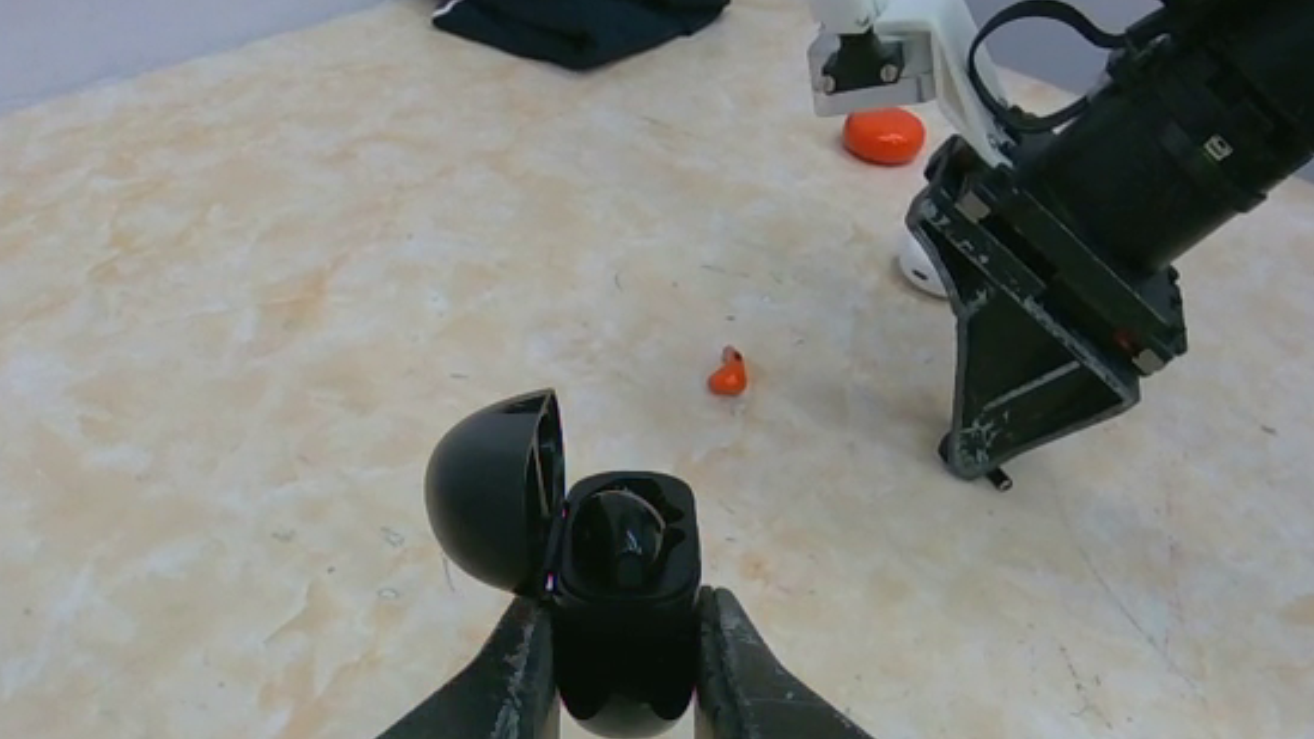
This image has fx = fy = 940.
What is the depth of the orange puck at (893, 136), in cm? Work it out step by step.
Physical size ≈ 4.8 cm
Endpoints: (843, 136), (925, 136)
Apparent size = 925 - 843 = 82 px
Depth = focal length · physical size / apparent size = 940 · 4.8 / 82 = 55.0 cm
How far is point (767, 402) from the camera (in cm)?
40.4
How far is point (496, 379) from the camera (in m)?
0.40
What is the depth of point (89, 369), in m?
0.38
